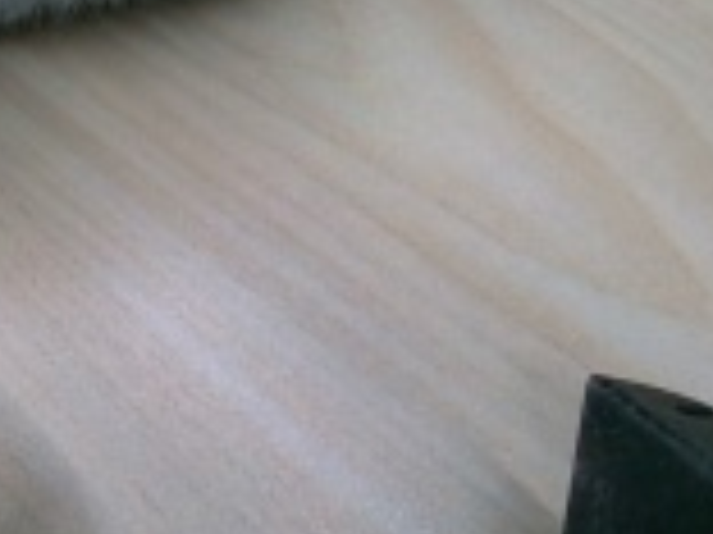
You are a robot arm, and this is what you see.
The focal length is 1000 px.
Can you tell how far the spot at (6,116) is from the camera?
13.2 cm
Along the viewing direction, how far away is the wooden table at (573,162)?
14.3 cm
Give me the range from the camera to the spot at (555,47).
15.4 cm
What is the distance between the camera and the spot at (308,522)?
10.8 cm
